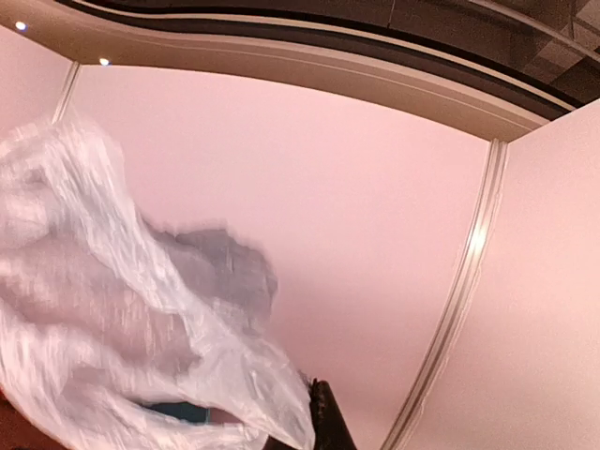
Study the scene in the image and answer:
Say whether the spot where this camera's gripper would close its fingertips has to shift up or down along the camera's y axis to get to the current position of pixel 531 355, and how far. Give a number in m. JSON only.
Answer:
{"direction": "down", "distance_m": 0.111}

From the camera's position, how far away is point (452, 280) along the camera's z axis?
0.598 metres

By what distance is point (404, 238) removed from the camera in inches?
24.08

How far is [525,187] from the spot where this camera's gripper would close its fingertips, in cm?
52.6

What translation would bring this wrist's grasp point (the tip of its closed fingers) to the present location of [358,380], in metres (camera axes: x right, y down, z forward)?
(0.117, 0.292, 0.544)

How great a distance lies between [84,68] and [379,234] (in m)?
0.976

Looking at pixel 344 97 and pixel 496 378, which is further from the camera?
pixel 344 97

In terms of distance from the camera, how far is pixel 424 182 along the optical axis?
600mm

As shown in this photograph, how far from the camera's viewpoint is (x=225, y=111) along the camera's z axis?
0.665m

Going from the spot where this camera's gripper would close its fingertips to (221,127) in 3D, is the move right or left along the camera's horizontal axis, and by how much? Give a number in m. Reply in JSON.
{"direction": "left", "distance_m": 0.185}

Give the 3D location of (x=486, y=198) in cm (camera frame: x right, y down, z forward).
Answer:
(36.4, -5.0, 56.7)

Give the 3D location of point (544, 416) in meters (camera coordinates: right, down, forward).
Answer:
(0.260, 0.210, 0.231)

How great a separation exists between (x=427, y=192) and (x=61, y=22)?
96.7 centimetres

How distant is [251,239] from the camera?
0.665 m

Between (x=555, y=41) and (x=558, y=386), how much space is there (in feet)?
5.139

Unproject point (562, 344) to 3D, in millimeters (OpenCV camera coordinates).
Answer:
(286, 135, 254)

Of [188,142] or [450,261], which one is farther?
[188,142]

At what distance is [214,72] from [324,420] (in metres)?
0.767

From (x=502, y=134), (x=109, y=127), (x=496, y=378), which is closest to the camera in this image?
(x=496, y=378)

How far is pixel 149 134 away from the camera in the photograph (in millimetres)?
701

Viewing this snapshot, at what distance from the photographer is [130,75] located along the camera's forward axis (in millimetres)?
708

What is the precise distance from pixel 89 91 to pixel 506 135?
108.7 cm

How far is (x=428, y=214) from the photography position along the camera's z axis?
1.972ft

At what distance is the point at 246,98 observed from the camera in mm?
656

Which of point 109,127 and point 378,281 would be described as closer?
point 378,281

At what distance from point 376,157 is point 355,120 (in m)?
0.086

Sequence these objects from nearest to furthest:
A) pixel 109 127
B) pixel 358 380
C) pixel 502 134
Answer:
pixel 502 134
pixel 358 380
pixel 109 127
